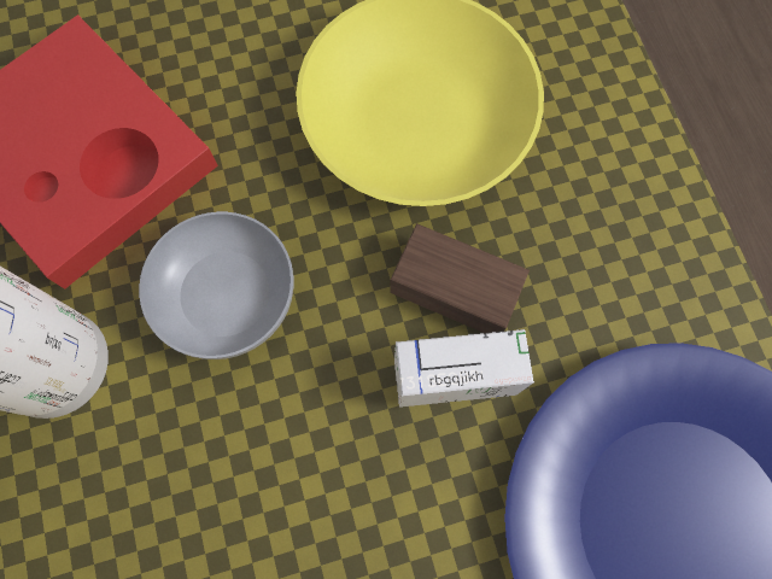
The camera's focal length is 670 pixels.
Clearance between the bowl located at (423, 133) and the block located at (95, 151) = 5.6 cm
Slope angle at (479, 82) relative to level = 28°
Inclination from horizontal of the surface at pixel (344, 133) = 32°
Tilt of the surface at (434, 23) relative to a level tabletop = 45°
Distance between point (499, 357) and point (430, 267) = 6.5 cm
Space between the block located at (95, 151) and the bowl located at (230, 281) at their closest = 2.6 cm
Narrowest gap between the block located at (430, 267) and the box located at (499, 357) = 0.5 cm
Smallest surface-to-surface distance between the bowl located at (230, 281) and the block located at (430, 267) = 5.3 cm
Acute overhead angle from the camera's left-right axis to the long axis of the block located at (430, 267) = 24°
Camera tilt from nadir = 17°
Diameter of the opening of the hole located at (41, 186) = 1.9 cm
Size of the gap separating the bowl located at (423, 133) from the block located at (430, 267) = 1.0 cm
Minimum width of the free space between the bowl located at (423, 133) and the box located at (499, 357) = 7.7 cm
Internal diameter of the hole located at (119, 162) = 4.5 cm
